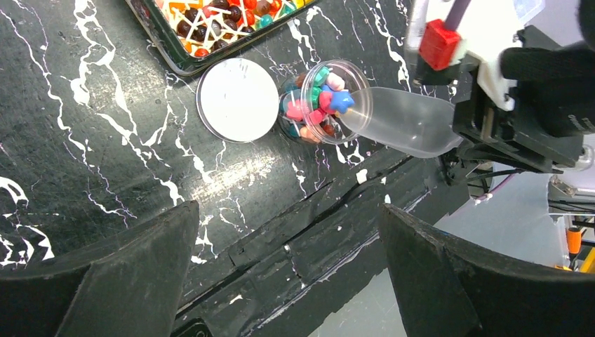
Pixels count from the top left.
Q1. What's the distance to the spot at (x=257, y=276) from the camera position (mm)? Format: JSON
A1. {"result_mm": 335}

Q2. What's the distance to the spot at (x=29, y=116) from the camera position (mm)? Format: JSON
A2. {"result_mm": 227}

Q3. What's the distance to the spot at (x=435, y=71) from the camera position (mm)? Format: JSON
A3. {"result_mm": 167}

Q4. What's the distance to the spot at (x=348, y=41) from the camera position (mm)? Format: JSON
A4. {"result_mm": 378}

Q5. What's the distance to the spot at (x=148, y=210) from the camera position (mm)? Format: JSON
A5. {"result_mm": 272}

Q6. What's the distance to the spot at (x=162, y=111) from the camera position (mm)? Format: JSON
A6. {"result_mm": 274}

